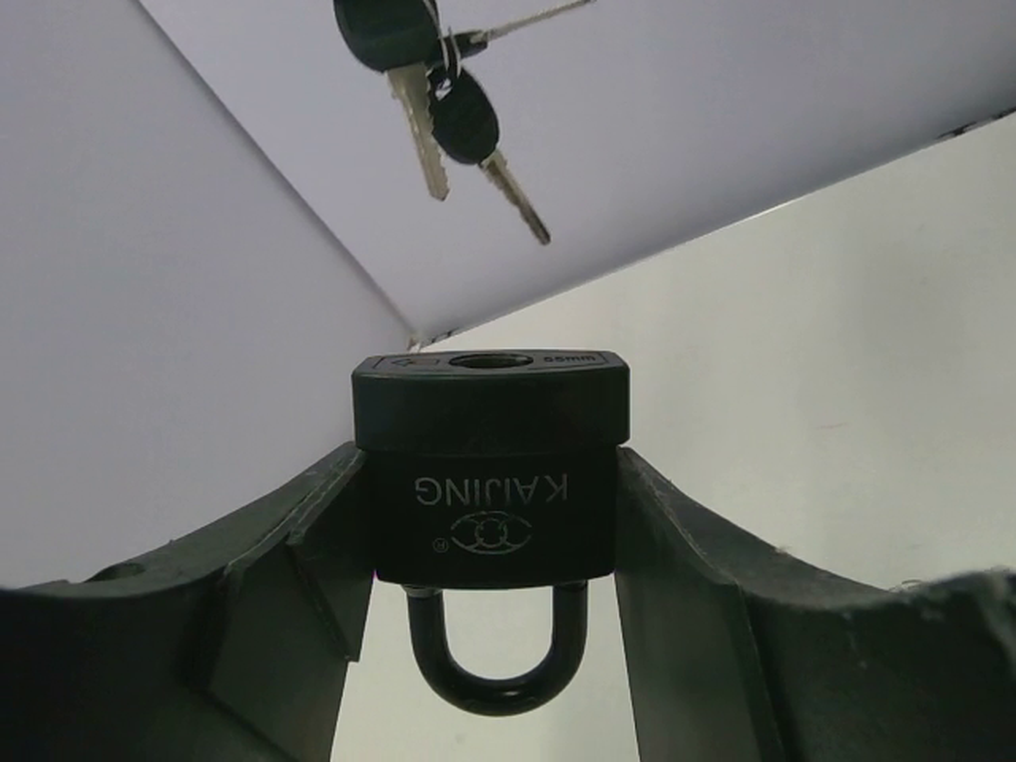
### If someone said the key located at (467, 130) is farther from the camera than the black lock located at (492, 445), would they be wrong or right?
right

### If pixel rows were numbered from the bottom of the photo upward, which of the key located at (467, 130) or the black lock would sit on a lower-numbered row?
the black lock

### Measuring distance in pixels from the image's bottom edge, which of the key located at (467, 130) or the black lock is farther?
the key

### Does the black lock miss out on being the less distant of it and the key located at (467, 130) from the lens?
no

